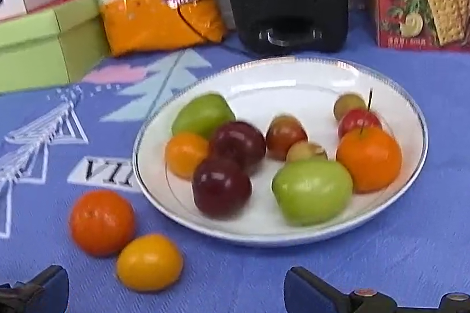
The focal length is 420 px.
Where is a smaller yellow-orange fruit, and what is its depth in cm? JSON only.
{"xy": [148, 262], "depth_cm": 21.0}
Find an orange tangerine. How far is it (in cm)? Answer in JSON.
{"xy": [102, 223], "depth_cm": 23.7}
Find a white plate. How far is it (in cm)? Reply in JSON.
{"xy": [399, 103], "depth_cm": 27.0}
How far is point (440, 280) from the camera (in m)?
0.178
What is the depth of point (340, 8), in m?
0.373
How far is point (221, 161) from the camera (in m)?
0.244
